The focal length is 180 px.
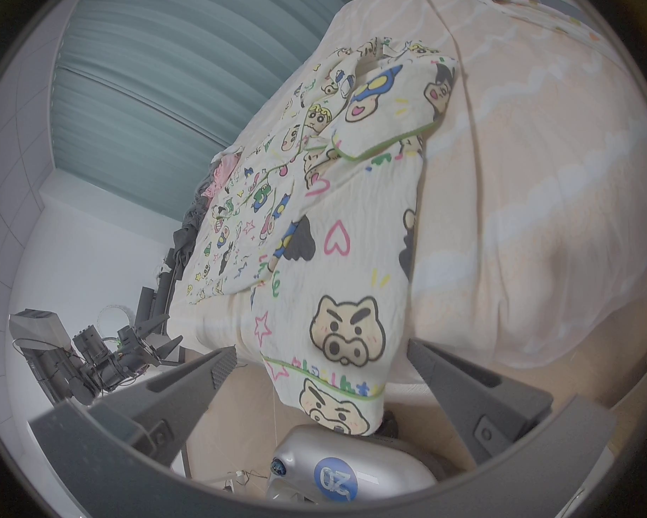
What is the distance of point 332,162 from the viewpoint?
0.127m

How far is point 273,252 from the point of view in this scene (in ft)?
0.527

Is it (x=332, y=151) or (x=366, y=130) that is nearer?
(x=366, y=130)

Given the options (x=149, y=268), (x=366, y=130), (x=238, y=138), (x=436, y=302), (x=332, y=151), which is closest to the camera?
(x=436, y=302)

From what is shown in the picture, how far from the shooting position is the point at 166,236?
6.827 ft

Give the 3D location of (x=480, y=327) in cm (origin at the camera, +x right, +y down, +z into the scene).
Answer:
(7.2, 3.1, 6.6)

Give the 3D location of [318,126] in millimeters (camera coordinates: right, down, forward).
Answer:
(-5, -164, 197)

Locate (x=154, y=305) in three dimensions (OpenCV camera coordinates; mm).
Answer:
(-2192, 609, 1778)

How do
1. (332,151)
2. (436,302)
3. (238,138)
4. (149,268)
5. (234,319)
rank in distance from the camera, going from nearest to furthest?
(436,302)
(332,151)
(234,319)
(238,138)
(149,268)

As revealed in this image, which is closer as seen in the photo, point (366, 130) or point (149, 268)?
point (366, 130)

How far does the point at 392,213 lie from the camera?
0.301ft

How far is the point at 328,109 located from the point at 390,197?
189 mm

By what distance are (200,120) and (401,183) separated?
6.434 ft

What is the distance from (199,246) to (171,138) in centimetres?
160.2

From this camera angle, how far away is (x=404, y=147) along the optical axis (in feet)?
0.304

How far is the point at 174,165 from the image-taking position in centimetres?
148.3

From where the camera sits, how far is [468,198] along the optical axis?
7.4cm

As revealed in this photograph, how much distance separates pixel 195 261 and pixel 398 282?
2.434ft

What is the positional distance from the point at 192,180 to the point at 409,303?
2.425 m

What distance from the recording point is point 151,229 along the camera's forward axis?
75.20 inches

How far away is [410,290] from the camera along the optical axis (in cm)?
8.6

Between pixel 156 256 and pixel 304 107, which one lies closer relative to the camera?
pixel 304 107

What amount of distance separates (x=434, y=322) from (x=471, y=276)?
28mm
